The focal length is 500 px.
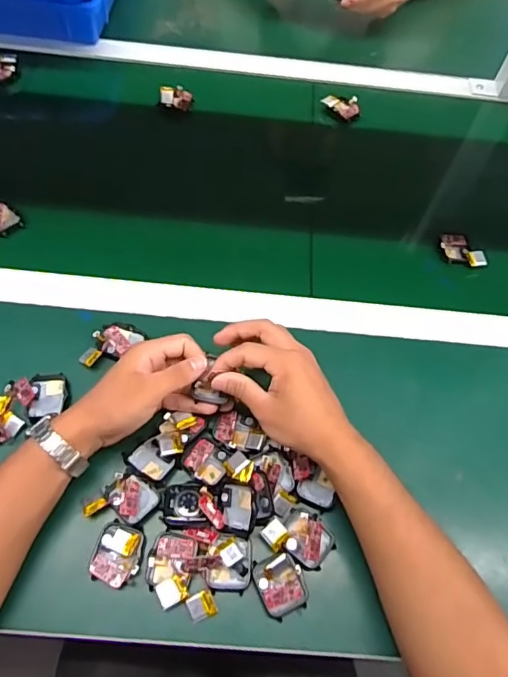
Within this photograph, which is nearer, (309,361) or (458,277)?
(309,361)

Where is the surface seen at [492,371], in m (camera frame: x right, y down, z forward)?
(0.264, 0.036, 0.553)

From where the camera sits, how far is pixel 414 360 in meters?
0.533

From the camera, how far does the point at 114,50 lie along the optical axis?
0.747m

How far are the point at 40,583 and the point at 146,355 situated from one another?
7.98 inches

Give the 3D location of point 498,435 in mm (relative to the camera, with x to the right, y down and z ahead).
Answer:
(246, 98, 503)

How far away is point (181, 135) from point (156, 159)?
8.4 cm

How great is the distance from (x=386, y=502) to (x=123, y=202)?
3.594 feet

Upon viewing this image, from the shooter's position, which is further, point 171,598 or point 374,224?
point 374,224

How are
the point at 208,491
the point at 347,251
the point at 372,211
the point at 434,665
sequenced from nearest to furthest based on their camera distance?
the point at 434,665 < the point at 208,491 < the point at 347,251 < the point at 372,211

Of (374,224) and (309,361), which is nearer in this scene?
(309,361)

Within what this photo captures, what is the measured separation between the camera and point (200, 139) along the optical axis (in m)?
1.193

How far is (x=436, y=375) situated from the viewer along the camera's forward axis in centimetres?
53.5

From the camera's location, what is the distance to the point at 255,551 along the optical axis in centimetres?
43.1

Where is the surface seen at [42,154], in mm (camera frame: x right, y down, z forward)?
(-479, -418, 1135)

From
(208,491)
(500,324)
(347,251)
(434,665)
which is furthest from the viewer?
(347,251)

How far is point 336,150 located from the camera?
1.091 m

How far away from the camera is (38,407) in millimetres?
473

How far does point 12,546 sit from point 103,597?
0.281ft

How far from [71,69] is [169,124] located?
0.458 m

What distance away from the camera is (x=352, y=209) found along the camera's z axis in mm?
1124

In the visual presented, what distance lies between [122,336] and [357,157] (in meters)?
0.769

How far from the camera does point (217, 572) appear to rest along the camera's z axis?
0.418 metres
